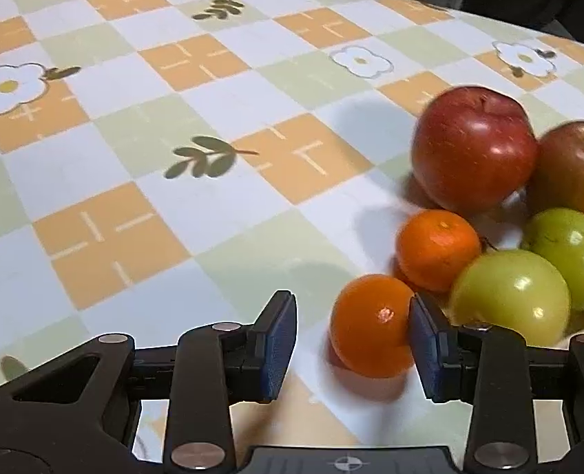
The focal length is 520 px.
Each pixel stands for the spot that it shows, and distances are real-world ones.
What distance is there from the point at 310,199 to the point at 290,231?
2.3 centimetres

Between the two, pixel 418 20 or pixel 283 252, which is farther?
pixel 418 20

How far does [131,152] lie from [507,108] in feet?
0.627

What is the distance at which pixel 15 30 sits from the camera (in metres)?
0.326

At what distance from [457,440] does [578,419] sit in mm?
112

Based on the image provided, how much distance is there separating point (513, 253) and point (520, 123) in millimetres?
74

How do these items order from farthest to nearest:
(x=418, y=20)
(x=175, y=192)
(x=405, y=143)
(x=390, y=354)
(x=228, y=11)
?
1. (x=418, y=20)
2. (x=228, y=11)
3. (x=405, y=143)
4. (x=175, y=192)
5. (x=390, y=354)

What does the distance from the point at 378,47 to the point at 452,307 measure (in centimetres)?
23.9

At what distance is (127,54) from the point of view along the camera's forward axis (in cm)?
31.8

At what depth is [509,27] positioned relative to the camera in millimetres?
427

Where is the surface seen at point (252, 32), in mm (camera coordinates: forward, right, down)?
(353, -31, -147)

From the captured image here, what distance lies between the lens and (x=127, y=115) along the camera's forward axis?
0.277 meters

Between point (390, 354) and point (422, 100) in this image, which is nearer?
point (390, 354)

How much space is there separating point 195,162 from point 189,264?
0.208 ft

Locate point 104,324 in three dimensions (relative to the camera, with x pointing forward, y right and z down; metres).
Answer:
(0.196, -0.075, 0.036)

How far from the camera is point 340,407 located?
0.185m

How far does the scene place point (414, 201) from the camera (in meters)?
0.259

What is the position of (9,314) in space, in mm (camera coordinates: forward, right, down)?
(191, -118, 34)

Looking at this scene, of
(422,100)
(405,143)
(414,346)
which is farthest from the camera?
(422,100)

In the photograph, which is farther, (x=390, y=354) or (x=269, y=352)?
(x=390, y=354)

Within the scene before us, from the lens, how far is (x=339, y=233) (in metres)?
0.240

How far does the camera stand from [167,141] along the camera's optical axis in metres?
0.268

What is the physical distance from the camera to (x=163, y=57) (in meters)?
0.319
